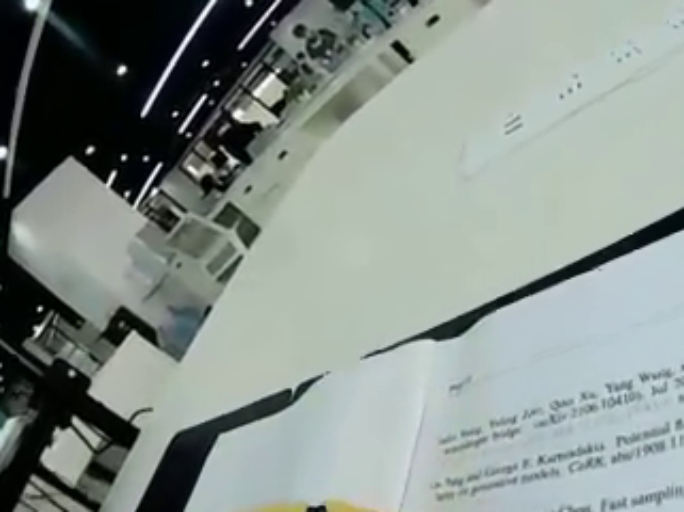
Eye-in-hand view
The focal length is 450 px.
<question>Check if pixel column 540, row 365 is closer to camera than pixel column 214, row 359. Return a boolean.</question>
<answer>true</answer>
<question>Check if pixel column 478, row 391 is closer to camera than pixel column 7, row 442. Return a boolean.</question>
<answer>true</answer>
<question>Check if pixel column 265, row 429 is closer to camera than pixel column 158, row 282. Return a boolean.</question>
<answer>true</answer>
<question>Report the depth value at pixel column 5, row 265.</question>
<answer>425.0 centimeters</answer>
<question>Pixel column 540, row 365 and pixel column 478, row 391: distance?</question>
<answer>2.2 centimeters</answer>
